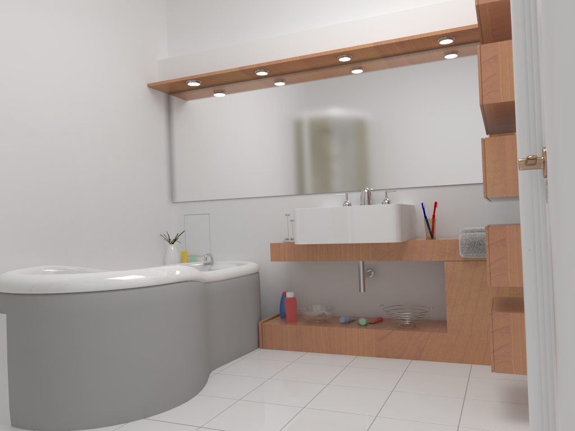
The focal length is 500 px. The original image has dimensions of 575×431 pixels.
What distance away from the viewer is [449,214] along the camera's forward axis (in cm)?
320

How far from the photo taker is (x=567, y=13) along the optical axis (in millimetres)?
397

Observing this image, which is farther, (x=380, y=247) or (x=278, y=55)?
(x=278, y=55)

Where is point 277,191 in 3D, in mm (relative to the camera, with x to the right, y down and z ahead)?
(-73, -180, 3679)

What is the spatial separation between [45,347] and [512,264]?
77.3 inches

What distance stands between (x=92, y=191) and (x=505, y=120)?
2508 millimetres

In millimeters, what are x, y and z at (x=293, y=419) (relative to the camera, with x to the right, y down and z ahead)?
(28, 872, 2127)

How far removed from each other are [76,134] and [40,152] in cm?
30

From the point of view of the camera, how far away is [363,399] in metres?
2.33

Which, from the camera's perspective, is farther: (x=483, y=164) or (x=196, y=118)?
(x=196, y=118)

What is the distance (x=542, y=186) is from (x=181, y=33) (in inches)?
139

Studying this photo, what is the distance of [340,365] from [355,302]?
636 millimetres

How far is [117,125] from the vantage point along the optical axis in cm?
351

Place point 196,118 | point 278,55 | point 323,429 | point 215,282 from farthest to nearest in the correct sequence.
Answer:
point 196,118 → point 278,55 → point 215,282 → point 323,429

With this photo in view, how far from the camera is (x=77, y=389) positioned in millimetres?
2101

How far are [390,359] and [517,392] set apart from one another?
0.79 meters

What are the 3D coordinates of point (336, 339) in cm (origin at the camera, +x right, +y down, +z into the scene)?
(31, 78, 313)

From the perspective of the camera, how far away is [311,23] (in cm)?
357

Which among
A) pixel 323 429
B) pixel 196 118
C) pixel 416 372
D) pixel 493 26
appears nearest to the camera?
pixel 323 429

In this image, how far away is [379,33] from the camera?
3240 millimetres

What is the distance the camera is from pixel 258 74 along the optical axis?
11.8ft

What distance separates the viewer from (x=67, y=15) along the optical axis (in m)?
3.14
